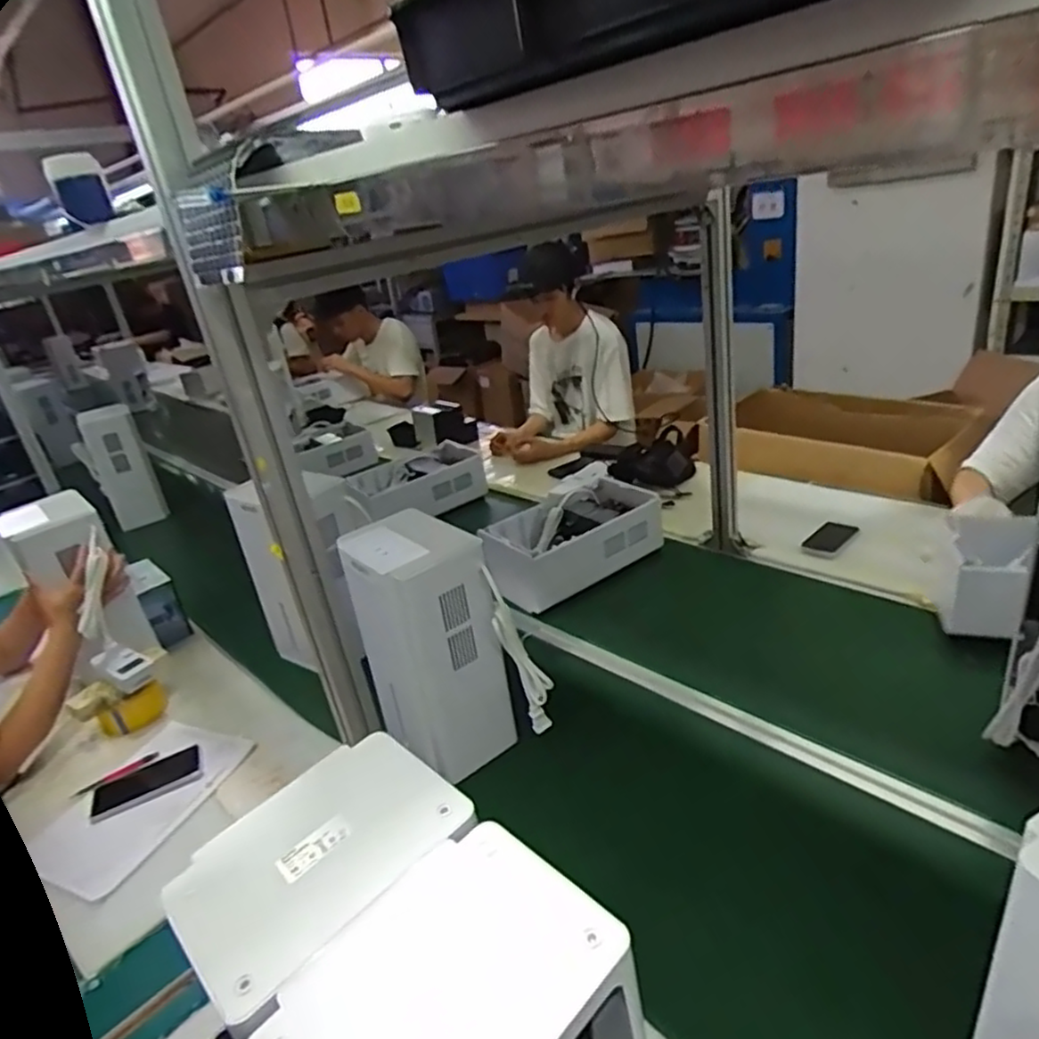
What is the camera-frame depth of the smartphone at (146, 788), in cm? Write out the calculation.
Edges: (90, 807), (201, 760)
Actual size parallel to the image plane ≈ 19.1 cm
Size in the image = √((201 - 90)² + (807 - 760)²) = 121 px
Focal length ≈ 690 px
Depth = focal length × actual size / size in the image = 690 × 19.1 / 121 = 108.9 cm
